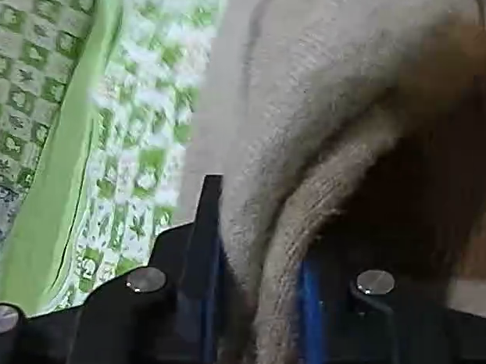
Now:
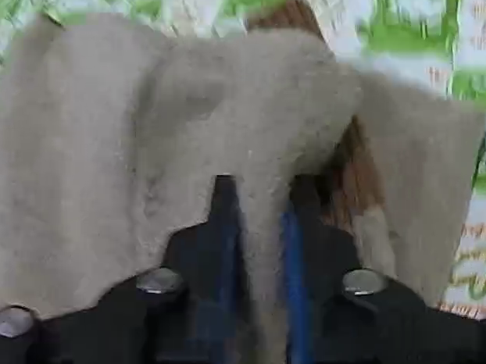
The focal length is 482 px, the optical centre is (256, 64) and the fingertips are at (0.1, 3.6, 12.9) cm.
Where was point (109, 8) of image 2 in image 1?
[180, 145]
